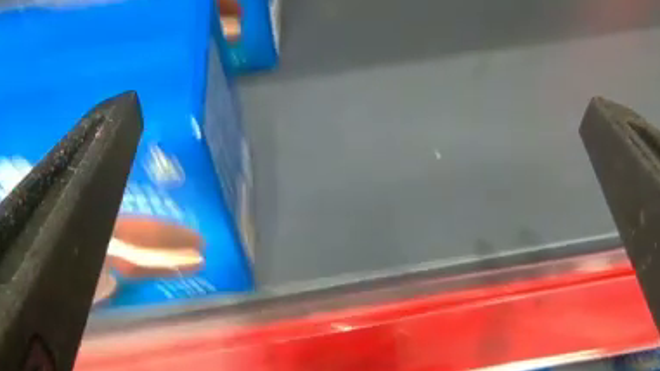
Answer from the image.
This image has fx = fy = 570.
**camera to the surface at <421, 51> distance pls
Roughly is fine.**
29 cm

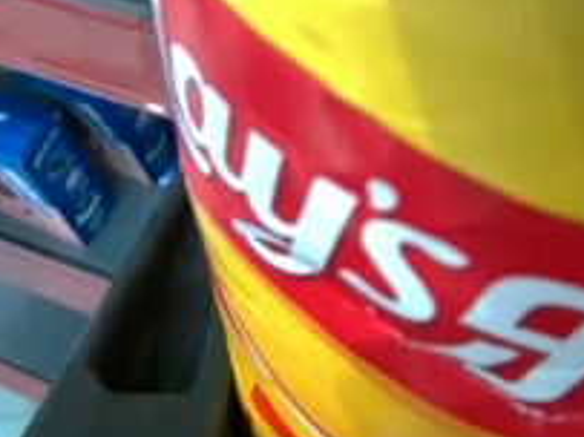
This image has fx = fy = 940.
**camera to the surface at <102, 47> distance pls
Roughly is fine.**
37 cm

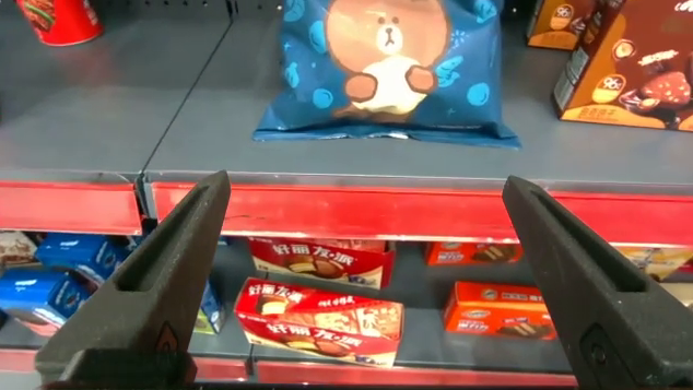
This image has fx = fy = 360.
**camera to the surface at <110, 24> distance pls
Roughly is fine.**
42 cm

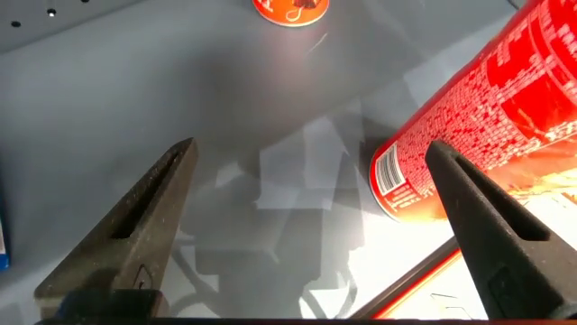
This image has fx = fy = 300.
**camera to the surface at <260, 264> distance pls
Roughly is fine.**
18 cm

